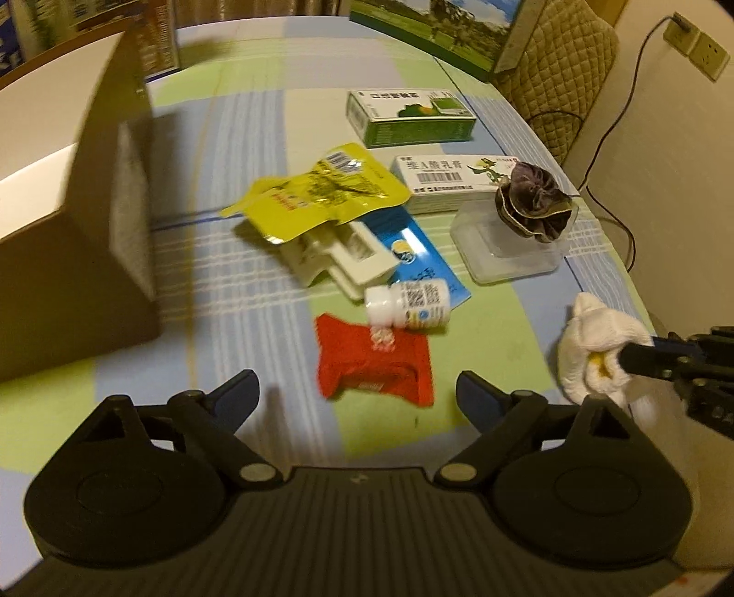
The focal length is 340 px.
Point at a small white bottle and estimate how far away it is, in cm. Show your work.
Location: (414, 305)
Edge pixels: (366, 309), (449, 301)
Span in the image = √((449 - 366)² + (309 - 301)²) = 83 px
Actual span ≈ 4.6 cm
Depth = focal length · actual span / span in the image = 340 · 4.6 / 83 = 18.8 cm
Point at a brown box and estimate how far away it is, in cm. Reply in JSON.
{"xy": [77, 291], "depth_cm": 11.4}
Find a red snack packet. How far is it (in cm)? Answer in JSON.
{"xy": [378, 359], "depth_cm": 17.3}
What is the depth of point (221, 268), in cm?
21.3
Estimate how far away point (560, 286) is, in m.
0.250
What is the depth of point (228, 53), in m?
0.356
